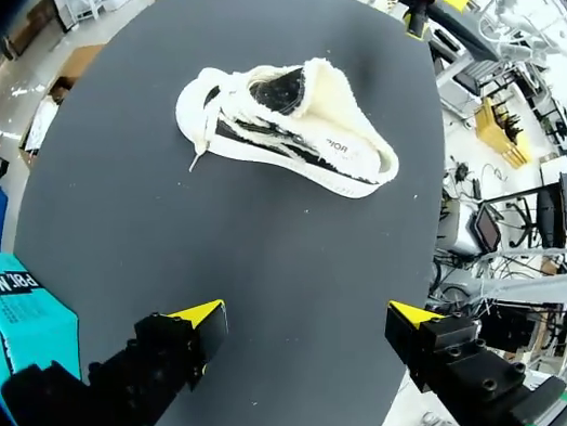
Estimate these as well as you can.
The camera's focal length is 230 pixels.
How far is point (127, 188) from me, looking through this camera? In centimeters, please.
23.0
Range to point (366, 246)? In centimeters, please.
26.3
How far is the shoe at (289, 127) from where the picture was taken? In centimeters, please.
17.3
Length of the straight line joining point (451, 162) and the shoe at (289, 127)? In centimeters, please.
166.4
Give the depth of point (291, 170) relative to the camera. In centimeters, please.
26.5
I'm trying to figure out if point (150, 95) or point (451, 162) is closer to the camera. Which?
point (150, 95)
